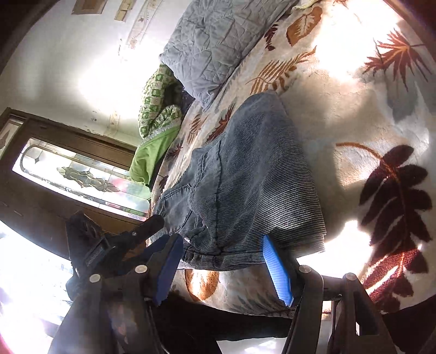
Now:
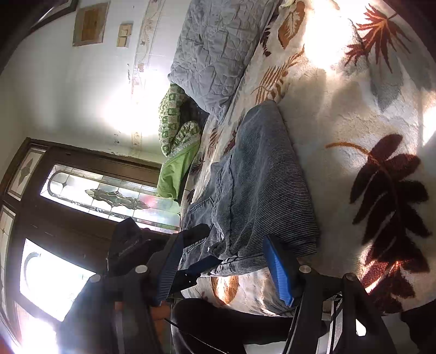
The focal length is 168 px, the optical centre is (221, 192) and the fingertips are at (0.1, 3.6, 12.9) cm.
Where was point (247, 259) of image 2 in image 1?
[239, 256]
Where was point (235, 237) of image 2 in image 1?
[223, 228]
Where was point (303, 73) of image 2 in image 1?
[314, 71]
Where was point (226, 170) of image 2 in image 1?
[212, 156]
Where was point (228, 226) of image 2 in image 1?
[213, 216]
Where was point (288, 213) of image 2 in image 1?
[297, 209]
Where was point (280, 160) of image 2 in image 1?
[287, 151]
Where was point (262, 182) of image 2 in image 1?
[265, 171]
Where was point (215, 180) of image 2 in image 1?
[196, 167]
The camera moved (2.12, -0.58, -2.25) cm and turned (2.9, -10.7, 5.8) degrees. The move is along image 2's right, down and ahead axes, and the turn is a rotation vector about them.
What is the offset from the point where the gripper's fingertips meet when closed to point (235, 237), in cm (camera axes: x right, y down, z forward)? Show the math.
Same point in image 1: (223, 228)
Lens distortion: small
Without the rotation = (223, 228) rotated by (-2.9, 10.7, -5.8) degrees = (259, 236)
Parallax in x = 259 - 235 = 24 px
Pixels from centre = 259 - 221 = 38 px
Depth = (focal length × move right - pixels from centre × move ahead) / parallax = (168 × 2.12 - 38 × (-2.25)) / 24 = (356.16 - (-85.5)) / 24 = 441.66 / 24 = 18.4 cm
Right of the camera ≈ 1.7 cm
Down from the camera ≈ 5.1 cm
Offset = (right, down, depth) - fingertips = (1.7, 5.1, 18.4) - (0.1, 3.6, 12.9) = (1.6, 1.5, 5.5) cm
Between the fingers? no
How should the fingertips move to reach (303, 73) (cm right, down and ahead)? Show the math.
Same point in image 1: (314, 71)
Lens distortion: too large to triangulate
Estimated depth ≈ 14.9 cm
Right of the camera ≈ 10.2 cm
Down from the camera ≈ -14.6 cm
Offset = (right, down, depth) - fingertips = (10.2, -14.6, 14.9) - (0.1, 3.6, 12.9) = (10.1, -18.2, 2.0) cm
Between the fingers? no
